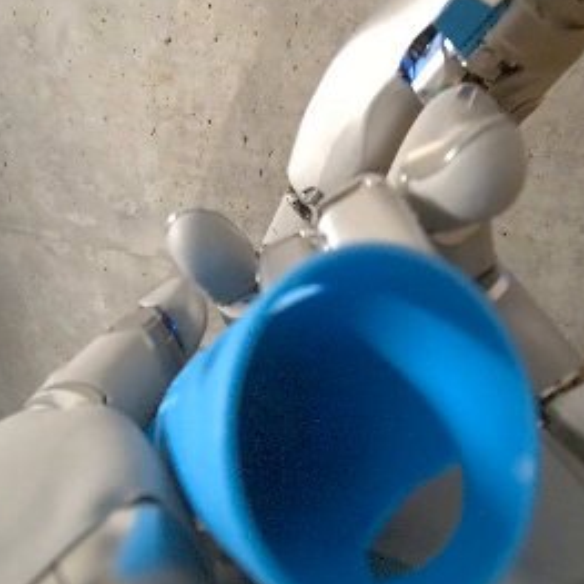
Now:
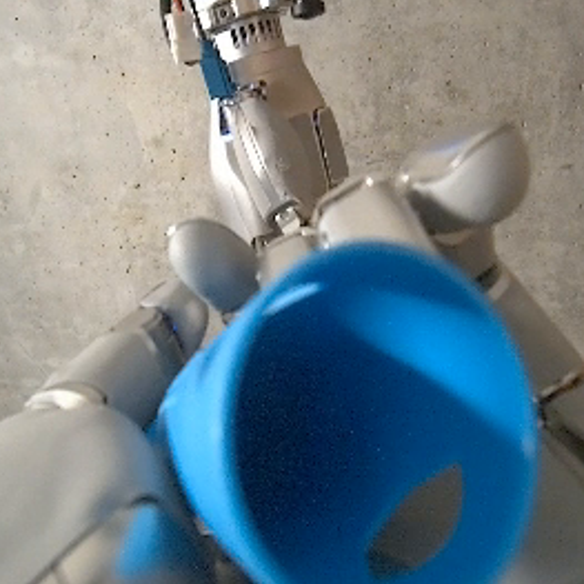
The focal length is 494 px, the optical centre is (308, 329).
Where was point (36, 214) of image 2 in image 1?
[63, 57]
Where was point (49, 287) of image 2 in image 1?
[73, 139]
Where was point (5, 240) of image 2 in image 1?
[30, 82]
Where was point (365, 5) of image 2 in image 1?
out of view
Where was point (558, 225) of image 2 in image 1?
out of view
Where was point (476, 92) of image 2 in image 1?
out of view
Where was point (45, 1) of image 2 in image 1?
out of view
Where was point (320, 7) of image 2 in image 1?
out of view
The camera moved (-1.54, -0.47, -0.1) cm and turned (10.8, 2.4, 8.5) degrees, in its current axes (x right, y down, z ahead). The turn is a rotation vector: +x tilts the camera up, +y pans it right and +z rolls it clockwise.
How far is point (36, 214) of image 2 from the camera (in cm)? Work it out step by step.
Match in image 1: (63, 57)
Lens distortion: small, but non-square pixels can throw off triangulation
Depth by eye ~ 93.9 cm
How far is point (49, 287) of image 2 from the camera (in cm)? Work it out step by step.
Match in image 1: (73, 139)
Lens distortion: small, but non-square pixels can throw off triangulation
Depth by eye ~ 97.6 cm
